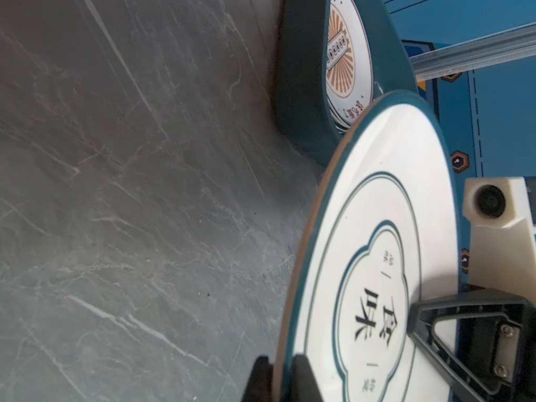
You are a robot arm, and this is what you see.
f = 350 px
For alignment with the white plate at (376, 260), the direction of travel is right.
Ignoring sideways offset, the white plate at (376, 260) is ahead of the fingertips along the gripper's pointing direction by 59 mm.
